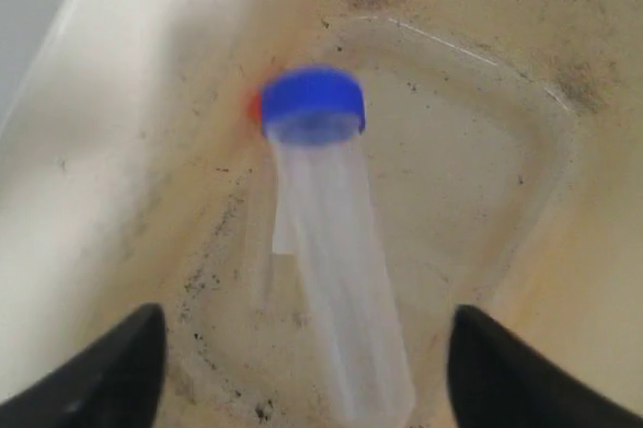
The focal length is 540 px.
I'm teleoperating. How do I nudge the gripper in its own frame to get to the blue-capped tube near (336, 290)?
0.014 metres right, then 0.066 metres down, then 0.137 metres forward
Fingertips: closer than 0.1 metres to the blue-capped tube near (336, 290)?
no
